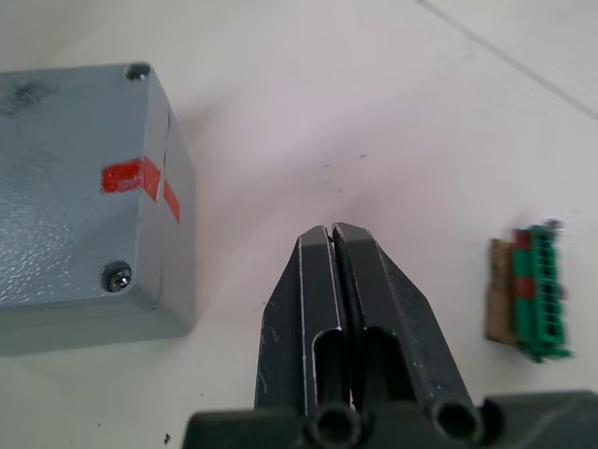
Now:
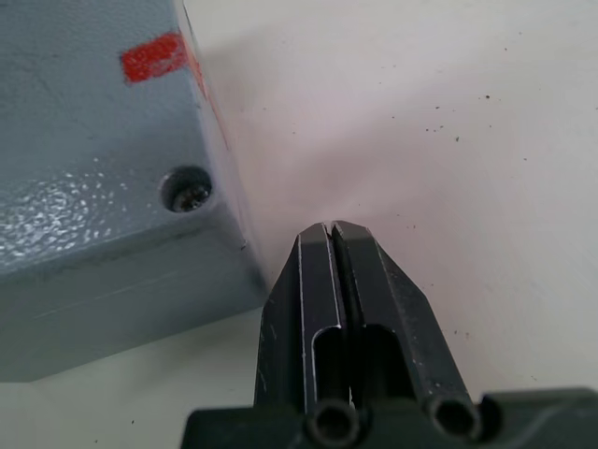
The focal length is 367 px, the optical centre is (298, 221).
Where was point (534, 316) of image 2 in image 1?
hidden
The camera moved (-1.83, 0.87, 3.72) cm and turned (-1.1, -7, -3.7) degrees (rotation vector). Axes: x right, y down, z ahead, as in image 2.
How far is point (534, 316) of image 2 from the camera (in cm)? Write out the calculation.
In image 1: hidden, so can't triangulate
Depth by eye ≈ 8.7 cm
